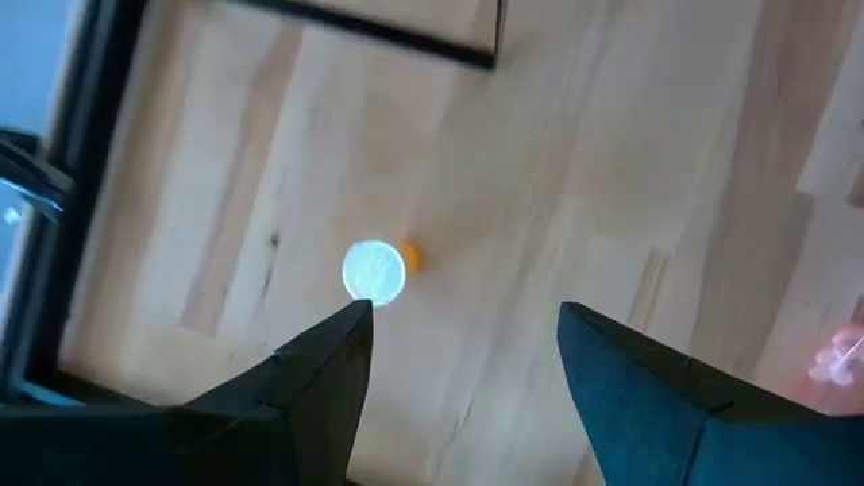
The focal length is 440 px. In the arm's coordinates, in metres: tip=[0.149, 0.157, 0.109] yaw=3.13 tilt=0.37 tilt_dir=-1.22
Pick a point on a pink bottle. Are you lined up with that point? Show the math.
Pink bottle: at (840, 357)
Where the gripper would land: (487, 280)
Offset right in the picture ~ 0.181 m
Offset up in the picture ~ -0.038 m
Picture right, in the arm's axes = (cos(yaw), sin(yaw)) = (cos(3.13), sin(3.13)) = (-1.000, 0.012)
Picture up, in the arm's axes = (-sin(yaw), cos(yaw)) = (-0.012, -1.000)
Move = offset right * picture right + offset up * picture up = 0.181 * (-1.000, 0.012) + (-0.038) * (-0.012, -1.000) = (-0.181, 0.040) m
Target = tip + move = (0.149, 0.157) + (-0.181, 0.040) = (-0.032, 0.197) m
Distance to move = sqrt((-0.181)**2 + 0.040**2) = 0.185 m
Lined up (within 0.02 m)? 0.185 >= 0.02, so no
